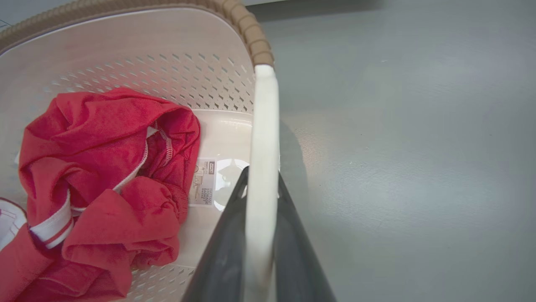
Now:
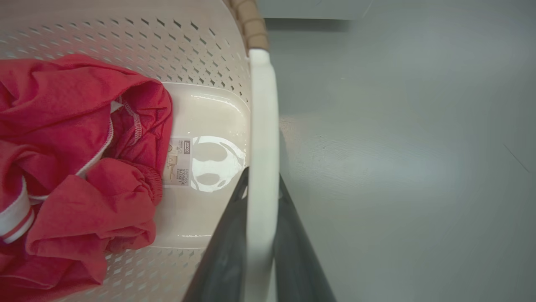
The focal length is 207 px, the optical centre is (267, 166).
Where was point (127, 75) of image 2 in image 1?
[162, 104]
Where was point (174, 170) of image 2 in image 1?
[199, 190]
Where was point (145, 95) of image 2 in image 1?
[176, 121]
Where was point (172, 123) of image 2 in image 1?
[199, 146]
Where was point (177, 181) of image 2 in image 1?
[201, 200]
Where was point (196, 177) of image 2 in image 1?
[218, 196]
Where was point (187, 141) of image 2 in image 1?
[212, 162]
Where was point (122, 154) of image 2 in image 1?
[154, 174]
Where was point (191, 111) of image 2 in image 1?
[216, 133]
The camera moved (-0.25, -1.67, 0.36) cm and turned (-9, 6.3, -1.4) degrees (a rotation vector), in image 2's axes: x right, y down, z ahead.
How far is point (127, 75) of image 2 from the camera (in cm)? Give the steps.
In image 1: (162, 104)
Lens distortion: small
Corrected for the turn = (162, 104) rotated by (9, -6.3, 1.4) degrees = (125, 57)
Shift in y = 57 - 75 = -18 px
Pixels from centre = 57 - 166 = -109 px
Depth = (focal length · move down - pixels from centre · move ahead) / shift = (207 · (-1.67) - (-109) · 0.36) / (-18) = (-345.69 - (-39.24)) / (-18) = -306.45 / (-18) = 17.0 cm
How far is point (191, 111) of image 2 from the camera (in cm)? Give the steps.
In image 1: (216, 133)
Lens distortion: small
Corrected for the turn = (216, 133) rotated by (9, -6.3, 1.4) degrees = (190, 95)
Shift in y = 95 - 111 = -16 px
Pixels from centre = 95 - 166 = -71 px
Depth = (focal length · move down - pixels from centre · move ahead) / shift = (207 · (-1.67) - (-71) · 0.36) / (-16) = (-345.69 - (-25.56)) / (-16) = -320.13 / (-16) = 20.0 cm
